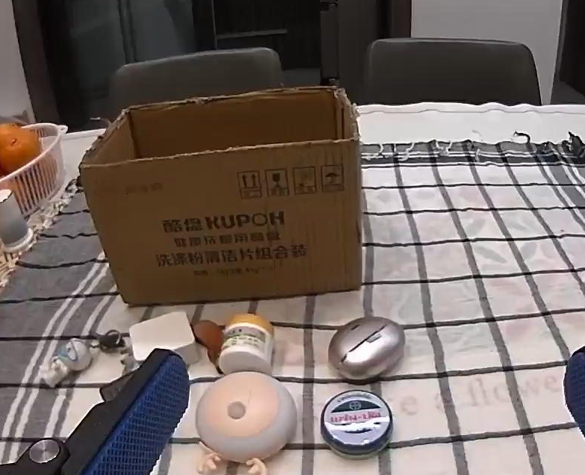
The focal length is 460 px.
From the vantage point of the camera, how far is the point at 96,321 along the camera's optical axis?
417 millimetres

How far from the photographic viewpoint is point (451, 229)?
1.570 ft

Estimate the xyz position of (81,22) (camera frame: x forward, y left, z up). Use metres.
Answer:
(1.597, 0.902, 0.849)

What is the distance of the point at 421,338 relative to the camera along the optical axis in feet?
1.187

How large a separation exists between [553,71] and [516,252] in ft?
4.809

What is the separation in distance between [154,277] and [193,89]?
0.554 meters

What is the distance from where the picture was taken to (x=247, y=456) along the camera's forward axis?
0.276 m

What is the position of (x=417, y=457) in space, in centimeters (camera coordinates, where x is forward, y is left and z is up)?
(27.6, -7.8, -14.9)

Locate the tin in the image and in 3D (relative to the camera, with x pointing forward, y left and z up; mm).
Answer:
(358,423), at (286, -40, -123)

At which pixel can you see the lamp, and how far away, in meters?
(246, 415), 0.287 meters

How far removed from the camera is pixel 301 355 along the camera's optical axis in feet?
1.193

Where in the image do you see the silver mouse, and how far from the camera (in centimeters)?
[366,349], 32.6 centimeters

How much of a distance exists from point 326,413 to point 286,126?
0.966ft

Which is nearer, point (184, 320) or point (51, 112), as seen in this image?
point (184, 320)

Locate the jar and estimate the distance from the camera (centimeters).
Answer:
(246, 344), 33.0 centimeters

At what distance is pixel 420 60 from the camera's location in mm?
838

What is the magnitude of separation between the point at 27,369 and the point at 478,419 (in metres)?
0.390

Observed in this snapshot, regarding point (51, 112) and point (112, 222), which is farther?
point (51, 112)

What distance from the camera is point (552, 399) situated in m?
0.290

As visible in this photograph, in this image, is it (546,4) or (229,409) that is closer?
(229,409)

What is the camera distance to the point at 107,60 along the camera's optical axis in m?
1.696

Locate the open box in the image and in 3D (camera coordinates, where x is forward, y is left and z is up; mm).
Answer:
(226,206), at (361, 52, 24)
